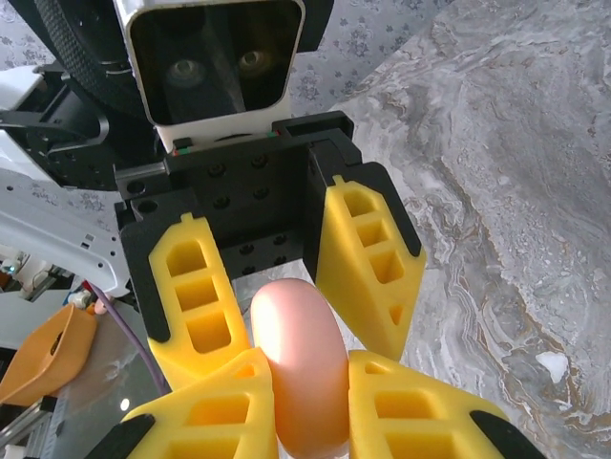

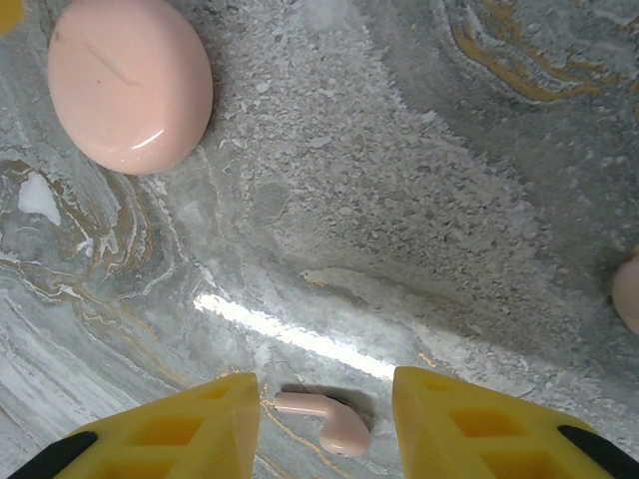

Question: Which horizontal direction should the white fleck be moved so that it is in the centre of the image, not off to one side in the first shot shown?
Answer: Left

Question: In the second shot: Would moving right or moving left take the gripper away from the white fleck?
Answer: Right

